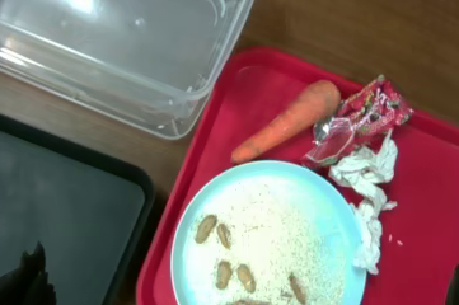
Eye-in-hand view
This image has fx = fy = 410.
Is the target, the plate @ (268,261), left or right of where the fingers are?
right
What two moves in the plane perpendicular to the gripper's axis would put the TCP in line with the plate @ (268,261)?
right 0.02 meters and down 0.20 meters
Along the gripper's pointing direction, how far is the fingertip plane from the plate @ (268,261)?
0.23 meters
